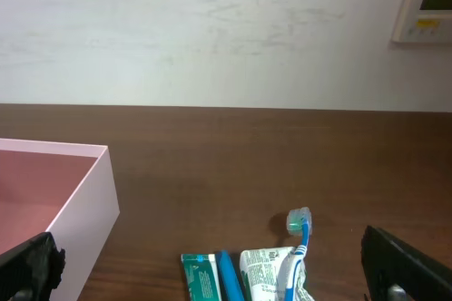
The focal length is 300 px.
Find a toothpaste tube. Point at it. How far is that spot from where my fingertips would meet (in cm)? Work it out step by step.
Where the fingertips would meet: at (197, 248), depth ≈ 9.5 cm
Toothpaste tube: at (199, 264), depth ≈ 27.6 cm
Forward = object depth − fingertip depth = 27.6 − 9.5 = 18.1 cm
Right of the fingertips ≈ 0.1 cm
Down from the fingertips ≈ 8.1 cm
Total distance = √(forward² + right² + down²) = √(18.1² + 0.1² + 8.1²) = 19.8 cm
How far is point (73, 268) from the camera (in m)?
0.251
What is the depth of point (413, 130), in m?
0.539
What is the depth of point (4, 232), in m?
0.321
